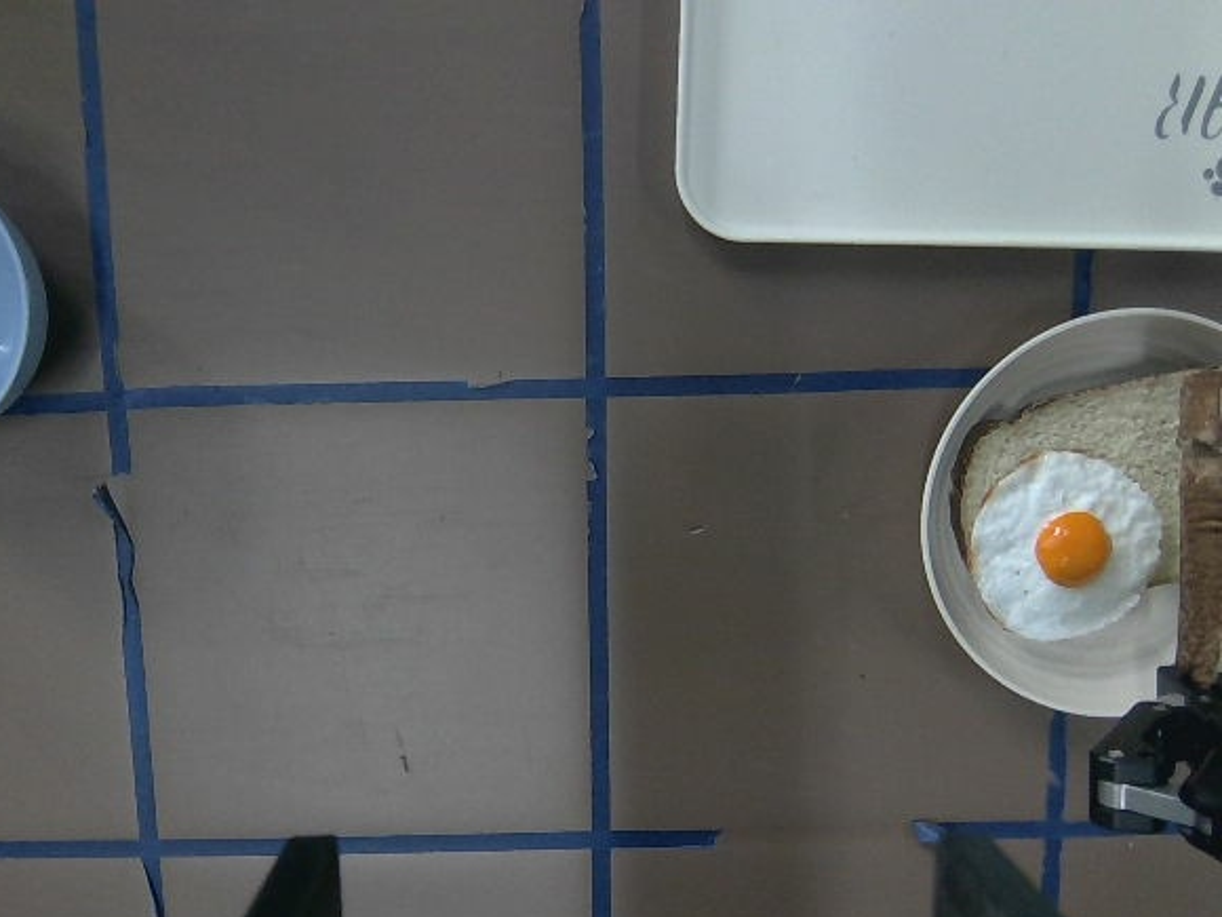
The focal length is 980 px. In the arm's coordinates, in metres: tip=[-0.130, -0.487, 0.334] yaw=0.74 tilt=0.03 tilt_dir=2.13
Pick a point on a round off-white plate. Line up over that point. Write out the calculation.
Round off-white plate: pixel (1098, 673)
Spot straight below the gripper: (580, 564)
Offset right in the picture ≈ 0.261 m
Offset up in the picture ≈ -0.061 m
Picture right, in the arm's axes = (cos(yaw), sin(yaw)) = (cos(0.74), sin(0.74)) = (0.738, 0.674)
Picture up, in the arm's axes = (-sin(yaw), cos(yaw)) = (-0.674, 0.738)
Move = offset right × picture right + offset up × picture up = 0.261 × (0.738, 0.674) + (-0.061) × (-0.674, 0.738) = (0.234, 0.131) m
New position = tip + move = (-0.130, -0.487) + (0.234, 0.131) = (0.104, -0.356) m
Distance to move = √(0.234² + 0.131²) = 0.268 m
Already lined up (within 0.02 m)? 0.268 ≥ 0.02, so no
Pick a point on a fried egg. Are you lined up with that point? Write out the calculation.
Fried egg: pixel (1065, 542)
Spot straight below the gripper: (580, 564)
Offset right in the picture ≈ 0.229 m
Offset up in the picture ≈ 0.010 m
Picture right, in the arm's axes = (cos(yaw), sin(yaw)) = (cos(0.74), sin(0.74)) = (0.738, 0.674)
Picture up, in the arm's axes = (-sin(yaw), cos(yaw)) = (-0.674, 0.738)
Move = offset right × picture right + offset up × picture up = 0.229 × (0.738, 0.674) + 0.010 × (-0.674, 0.738) = (0.162, 0.162) m
New position = tip + move = (-0.130, -0.487) + (0.162, 0.162) = (0.032, -0.325) m
Distance to move = √(0.162² + 0.162²) = 0.229 m
Lined up (within 0.02 m)? 0.229 ≥ 0.02, so no
